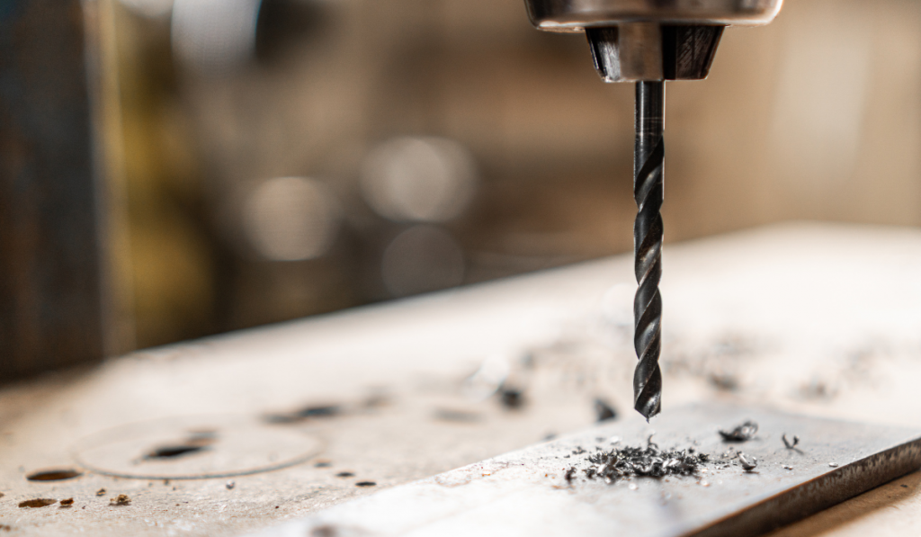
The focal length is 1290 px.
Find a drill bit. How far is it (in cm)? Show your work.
Pixel: (648, 244)
Edges: (648, 418), (650, 84)
Apparent size = √((650 - 648)² + (418 - 84)²) = 334 px
True size ≈ 9.0 cm
Depth = focal length × true size / apparent size = 1290 × 9.0 / 334 = 34.8 cm
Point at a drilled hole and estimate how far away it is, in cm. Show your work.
Pixel: (174, 451)
Edges: (144, 456), (206, 448)
Apparent size = √((206 - 144)² + (456 - 448)²) = 63 px
True size ≈ 2.0 cm
Depth = focal length × true size / apparent size = 1290 × 2.0 / 63 = 41.0 cm
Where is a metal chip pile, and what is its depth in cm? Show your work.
Pixel: (642, 462)
Edges: (567, 473), (708, 459)
Apparent size = √((708 - 567)² + (473 - 459)²) = 142 px
True size ≈ 3.8 cm
Depth = focal length × true size / apparent size = 1290 × 3.8 / 142 = 34.5 cm
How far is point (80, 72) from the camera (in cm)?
50.6
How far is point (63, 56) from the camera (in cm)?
50.1
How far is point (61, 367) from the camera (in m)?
0.507
